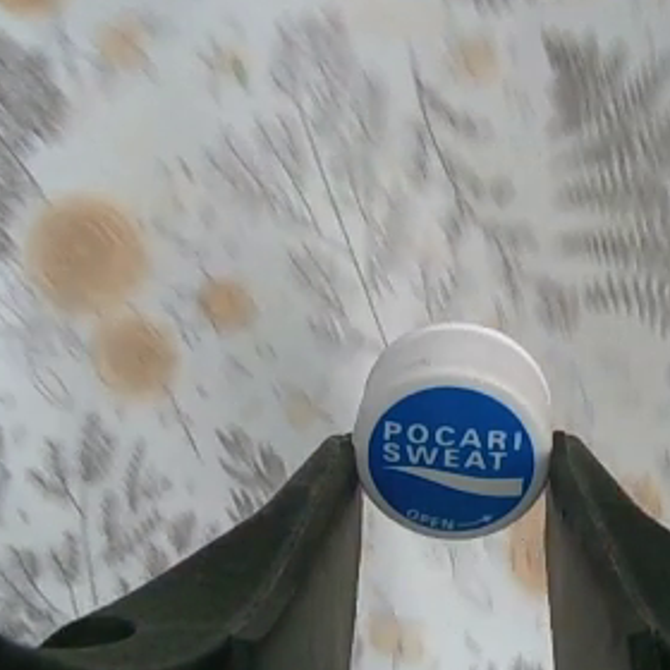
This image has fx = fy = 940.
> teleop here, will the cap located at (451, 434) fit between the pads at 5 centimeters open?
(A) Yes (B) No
A
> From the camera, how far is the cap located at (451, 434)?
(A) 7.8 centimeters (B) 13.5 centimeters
B
